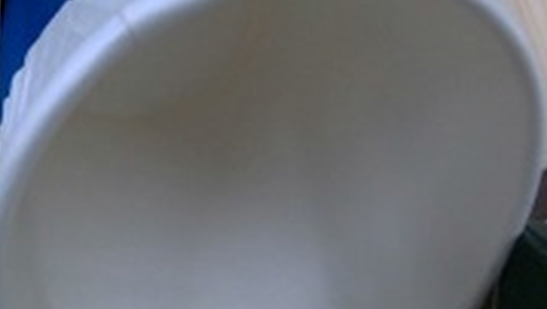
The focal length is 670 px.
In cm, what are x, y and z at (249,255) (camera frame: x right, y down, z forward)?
(-0.4, 1.7, 11.1)

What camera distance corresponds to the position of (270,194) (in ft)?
0.373

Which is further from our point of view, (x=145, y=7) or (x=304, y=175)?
(x=304, y=175)

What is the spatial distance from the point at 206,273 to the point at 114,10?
50mm

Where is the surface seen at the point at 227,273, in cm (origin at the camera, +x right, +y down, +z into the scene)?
(-0.8, 2.0, 10.8)

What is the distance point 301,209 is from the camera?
111 millimetres

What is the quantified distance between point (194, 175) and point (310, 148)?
0.022m

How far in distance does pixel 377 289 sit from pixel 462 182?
0.067 feet

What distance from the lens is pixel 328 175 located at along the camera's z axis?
10.7cm

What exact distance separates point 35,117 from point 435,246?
0.196 ft

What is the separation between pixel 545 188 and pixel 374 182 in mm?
141

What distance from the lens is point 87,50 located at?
7.3 cm

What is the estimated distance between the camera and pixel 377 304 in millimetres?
101

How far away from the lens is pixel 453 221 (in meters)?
0.096

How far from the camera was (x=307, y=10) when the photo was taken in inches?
3.76

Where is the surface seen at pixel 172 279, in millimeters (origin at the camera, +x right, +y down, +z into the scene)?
(-16, 20, 104)

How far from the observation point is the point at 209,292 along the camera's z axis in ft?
0.346

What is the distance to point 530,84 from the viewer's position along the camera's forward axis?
83 mm
